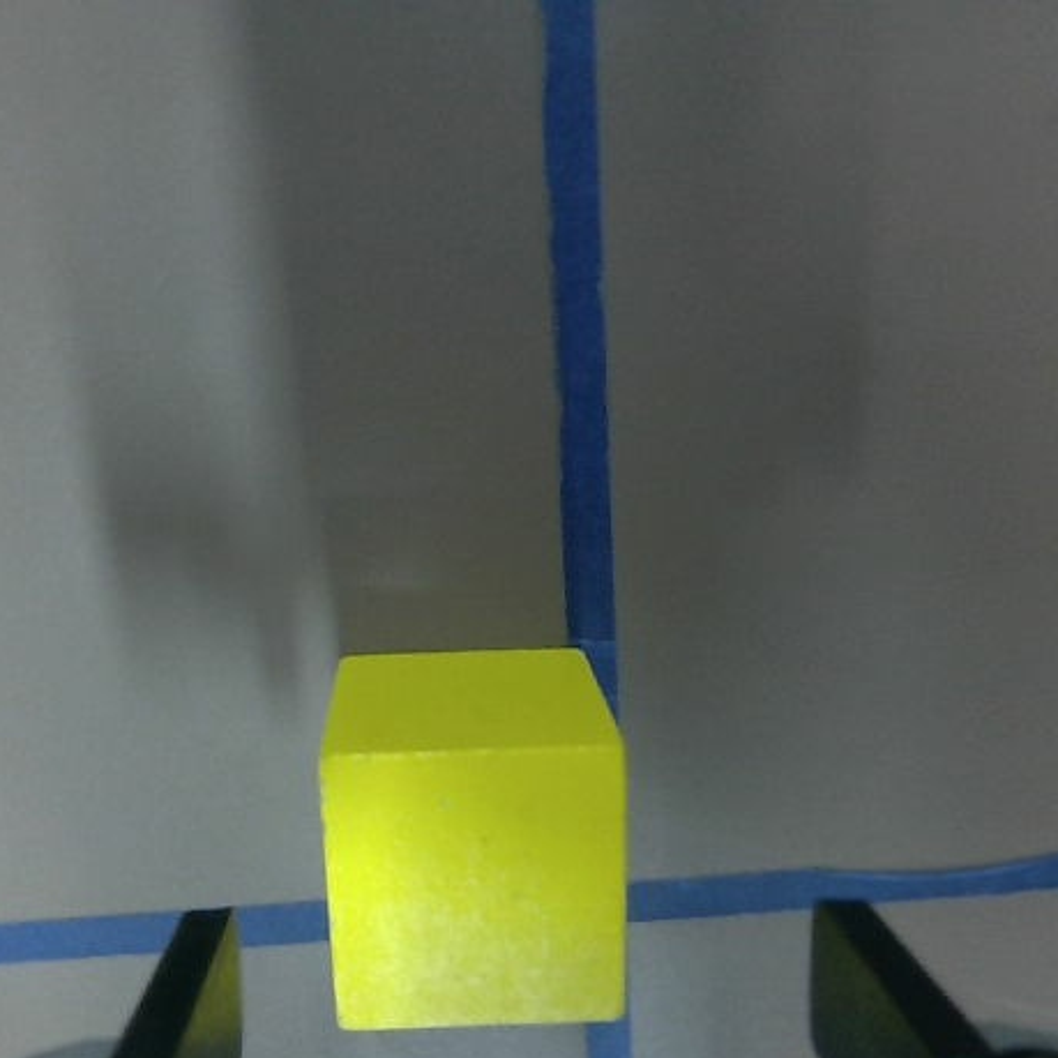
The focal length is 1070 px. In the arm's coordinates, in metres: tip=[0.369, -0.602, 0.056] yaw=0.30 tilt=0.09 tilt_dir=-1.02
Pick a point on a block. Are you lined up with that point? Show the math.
Block: at (480, 863)
Spot straight below the gripper: (510, 884)
Gap right in the picture ≈ -0.005 m
Gap up in the picture ≈ 0.004 m
Picture right, in the arm's axes = (cos(yaw), sin(yaw)) = (cos(0.30), sin(0.30)) = (0.955, 0.296)
Picture up, in the arm's axes = (-sin(yaw), cos(yaw)) = (-0.296, 0.955)
Move = gap right × picture right + gap up × picture up = -0.005 × (0.955, 0.296) + 0.004 × (-0.296, 0.955) = (-0.006, 0.002) m
New position = tip + move = (0.369, -0.602) + (-0.006, 0.002) = (0.363, -0.600) m
Length of the move = √((-0.006)² + 0.002²) = 0.006 m
Lined up (within 0.02 m)? 0.006 < 0.02, so yes
